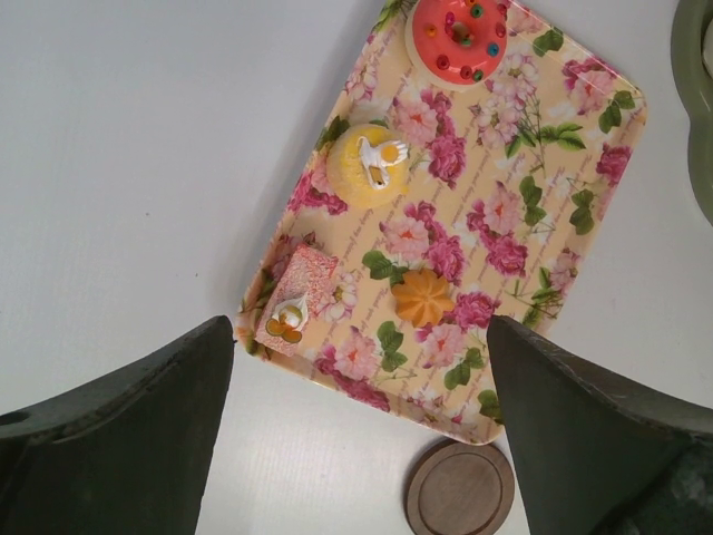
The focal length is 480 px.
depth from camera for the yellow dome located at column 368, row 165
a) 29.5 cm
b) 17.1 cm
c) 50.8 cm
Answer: a
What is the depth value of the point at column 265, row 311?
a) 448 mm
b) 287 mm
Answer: b
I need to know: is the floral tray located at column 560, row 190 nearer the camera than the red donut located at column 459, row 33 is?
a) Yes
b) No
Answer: b
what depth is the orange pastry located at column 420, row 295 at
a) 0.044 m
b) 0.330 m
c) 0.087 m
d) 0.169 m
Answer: b
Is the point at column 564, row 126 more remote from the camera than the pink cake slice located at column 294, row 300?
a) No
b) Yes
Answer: b
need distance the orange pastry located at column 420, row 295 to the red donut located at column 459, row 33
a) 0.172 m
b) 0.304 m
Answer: a
